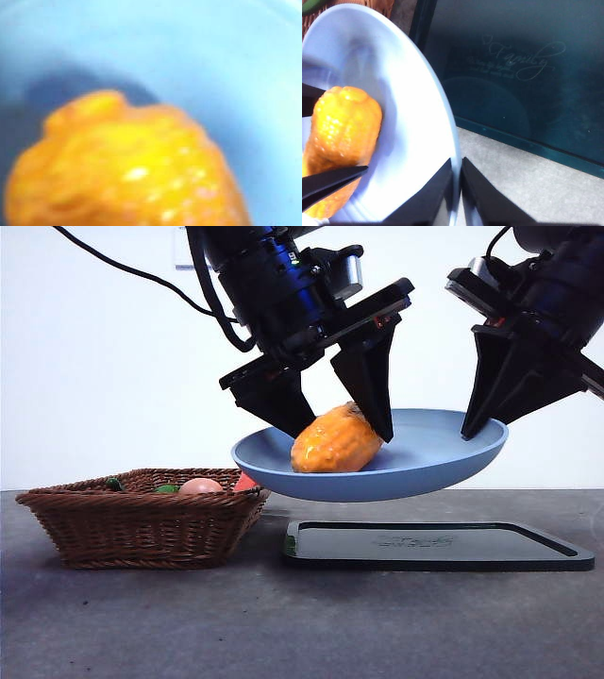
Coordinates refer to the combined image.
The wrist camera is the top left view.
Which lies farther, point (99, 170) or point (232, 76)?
point (232, 76)

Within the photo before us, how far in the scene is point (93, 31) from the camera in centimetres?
15.7

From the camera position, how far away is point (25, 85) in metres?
0.15

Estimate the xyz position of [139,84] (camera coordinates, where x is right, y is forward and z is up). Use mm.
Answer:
(-3, 158, 9)

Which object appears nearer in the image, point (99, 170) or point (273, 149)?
point (99, 170)

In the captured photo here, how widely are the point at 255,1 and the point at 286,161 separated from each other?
0.05 metres

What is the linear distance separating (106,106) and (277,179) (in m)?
0.07

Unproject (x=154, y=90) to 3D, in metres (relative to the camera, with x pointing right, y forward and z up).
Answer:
(0.001, 0.158, 0.007)

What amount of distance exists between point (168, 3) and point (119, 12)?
0.049 feet

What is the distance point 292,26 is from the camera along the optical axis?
166 millimetres

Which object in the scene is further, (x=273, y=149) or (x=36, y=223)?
(x=273, y=149)

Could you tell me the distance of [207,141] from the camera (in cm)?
11.5

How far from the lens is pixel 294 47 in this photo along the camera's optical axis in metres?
0.17

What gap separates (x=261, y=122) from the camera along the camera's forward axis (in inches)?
6.47

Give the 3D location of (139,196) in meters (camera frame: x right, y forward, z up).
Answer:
(-0.002, 0.101, -0.016)

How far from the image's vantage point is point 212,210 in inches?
4.14

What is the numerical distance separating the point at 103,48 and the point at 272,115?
56 millimetres

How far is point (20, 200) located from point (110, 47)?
67 mm

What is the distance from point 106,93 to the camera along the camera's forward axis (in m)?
0.12

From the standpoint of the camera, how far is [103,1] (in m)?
0.16

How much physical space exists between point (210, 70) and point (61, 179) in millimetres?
76
